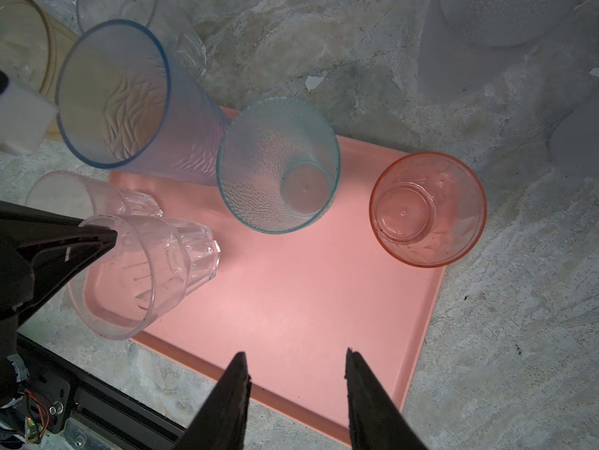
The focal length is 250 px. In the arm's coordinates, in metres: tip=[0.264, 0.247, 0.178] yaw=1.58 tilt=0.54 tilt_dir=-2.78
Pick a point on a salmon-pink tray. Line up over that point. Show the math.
Salmon-pink tray: at (309, 293)
Going straight down, the gripper lands at: (325, 282)
Offset right in the image ≈ -0.017 m
Offset up in the image ≈ -0.011 m
Image right, in the arm's axes = (cos(yaw), sin(yaw)) = (cos(1.58), sin(1.58)) = (-0.009, 1.000)
Image up, in the arm's axes = (-sin(yaw), cos(yaw)) = (-1.000, -0.009)
Move = offset right × image right + offset up × image up = -0.017 × (-0.009, 1.000) + (-0.011) × (-1.000, -0.009) = (0.011, -0.017) m
Goal = tip + move = (0.264, 0.247) + (0.011, -0.017) = (0.275, 0.230) m
Distance to move = √(0.011² + (-0.017)²) = 0.02025 m
Lined up to begin with (within 0.02 m)? 0.02025 ≥ 0.02, so no
